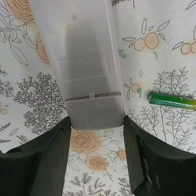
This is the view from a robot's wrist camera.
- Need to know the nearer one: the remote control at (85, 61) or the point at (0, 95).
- Looks like the remote control at (85, 61).
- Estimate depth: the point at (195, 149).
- Depth: 7.4 centimetres.
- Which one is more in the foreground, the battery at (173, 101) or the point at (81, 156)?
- The closer one is the battery at (173, 101).
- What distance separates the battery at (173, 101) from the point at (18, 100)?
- ~15.0 centimetres
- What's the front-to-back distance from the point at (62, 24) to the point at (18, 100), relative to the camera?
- The point at (18, 100) is farther by 5.3 centimetres.
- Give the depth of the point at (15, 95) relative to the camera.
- Maybe 16.1 centimetres.
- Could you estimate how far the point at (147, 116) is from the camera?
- Around 16.4 centimetres.
